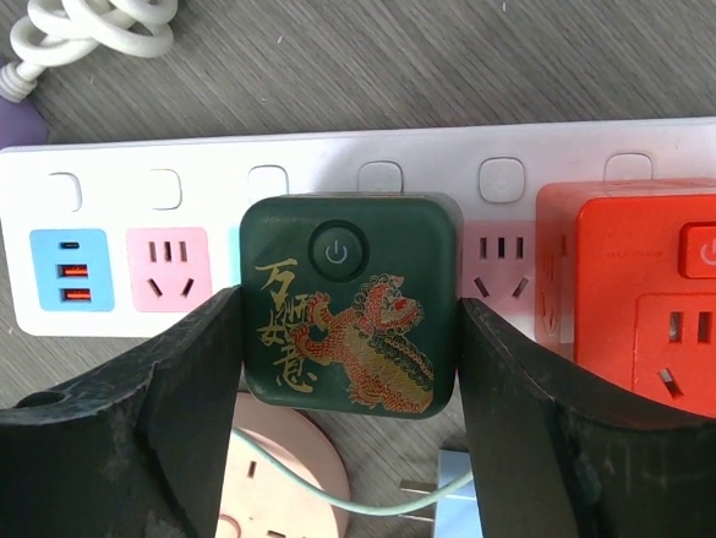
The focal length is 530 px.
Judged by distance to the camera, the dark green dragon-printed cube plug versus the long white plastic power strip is closer.
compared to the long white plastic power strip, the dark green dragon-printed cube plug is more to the right in this shot.
